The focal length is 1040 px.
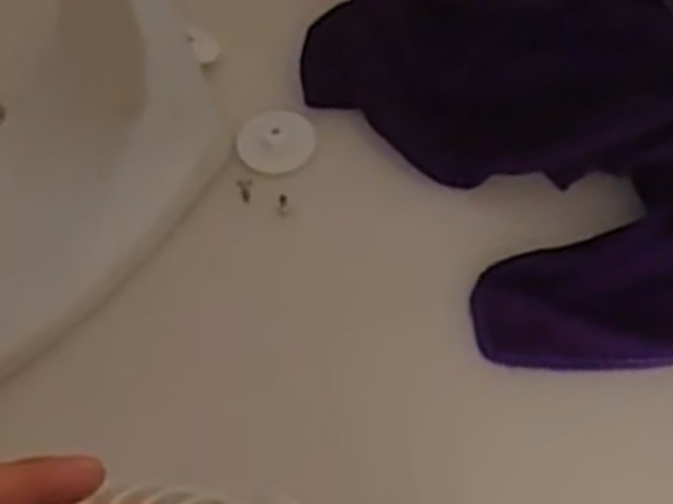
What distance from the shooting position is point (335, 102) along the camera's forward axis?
48.8 cm

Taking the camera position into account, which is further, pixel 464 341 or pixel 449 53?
pixel 449 53

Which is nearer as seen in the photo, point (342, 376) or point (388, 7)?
point (342, 376)

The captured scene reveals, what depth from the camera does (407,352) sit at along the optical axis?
0.433 metres

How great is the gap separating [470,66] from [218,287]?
151 millimetres

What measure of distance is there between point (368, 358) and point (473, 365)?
4.4 centimetres

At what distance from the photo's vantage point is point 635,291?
1.367 ft

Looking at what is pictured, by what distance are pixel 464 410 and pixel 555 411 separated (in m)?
0.036

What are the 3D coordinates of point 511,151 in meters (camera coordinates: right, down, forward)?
(0.076, -0.044, 0.449)

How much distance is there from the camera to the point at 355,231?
0.461m

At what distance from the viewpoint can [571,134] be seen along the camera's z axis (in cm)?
43.0

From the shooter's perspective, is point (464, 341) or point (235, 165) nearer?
point (464, 341)

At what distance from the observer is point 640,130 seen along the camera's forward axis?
428mm

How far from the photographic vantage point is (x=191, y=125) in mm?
463

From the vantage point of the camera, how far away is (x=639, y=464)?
395 millimetres

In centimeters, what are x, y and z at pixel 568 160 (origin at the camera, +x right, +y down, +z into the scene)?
(9.8, -3.9, 43.8)

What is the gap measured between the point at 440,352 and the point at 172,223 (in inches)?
5.08

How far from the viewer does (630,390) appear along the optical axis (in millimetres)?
407

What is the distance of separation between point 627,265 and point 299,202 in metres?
0.146

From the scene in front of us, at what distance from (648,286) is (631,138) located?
0.062 m

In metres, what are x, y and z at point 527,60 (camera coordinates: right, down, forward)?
(0.084, -0.085, 0.457)
